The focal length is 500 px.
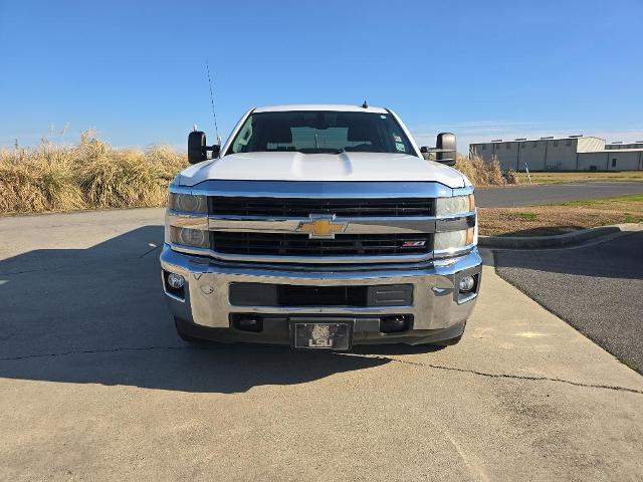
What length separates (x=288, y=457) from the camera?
255cm

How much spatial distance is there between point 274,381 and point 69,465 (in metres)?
1.33

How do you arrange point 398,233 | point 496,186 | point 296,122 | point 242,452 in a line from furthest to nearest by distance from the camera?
point 496,186, point 296,122, point 398,233, point 242,452

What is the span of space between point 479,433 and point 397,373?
0.85 metres

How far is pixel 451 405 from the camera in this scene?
3.09m

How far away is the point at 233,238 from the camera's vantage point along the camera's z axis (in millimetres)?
3102

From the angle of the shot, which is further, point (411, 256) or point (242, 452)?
point (411, 256)

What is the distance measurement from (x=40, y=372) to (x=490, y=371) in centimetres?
321

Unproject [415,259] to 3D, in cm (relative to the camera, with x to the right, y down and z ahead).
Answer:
(59, 12, 309)

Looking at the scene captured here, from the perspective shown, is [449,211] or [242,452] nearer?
[242,452]

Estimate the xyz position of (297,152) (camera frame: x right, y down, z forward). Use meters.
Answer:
(-0.20, -0.76, 4.23)

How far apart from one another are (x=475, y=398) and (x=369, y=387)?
686 mm

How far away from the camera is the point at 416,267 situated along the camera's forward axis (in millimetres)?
3090

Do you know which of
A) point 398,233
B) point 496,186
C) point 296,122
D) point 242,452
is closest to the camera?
point 242,452

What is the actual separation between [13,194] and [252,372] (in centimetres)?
1185

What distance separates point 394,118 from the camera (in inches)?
201

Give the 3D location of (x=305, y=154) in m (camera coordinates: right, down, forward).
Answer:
(-0.13, -0.73, 4.16)

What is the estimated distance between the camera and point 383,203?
304 cm

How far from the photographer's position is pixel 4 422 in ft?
9.38

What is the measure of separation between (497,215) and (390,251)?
9.25 m

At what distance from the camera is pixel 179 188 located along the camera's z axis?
3.24 metres

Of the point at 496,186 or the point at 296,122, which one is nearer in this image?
the point at 296,122

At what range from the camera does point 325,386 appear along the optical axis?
3.34 m
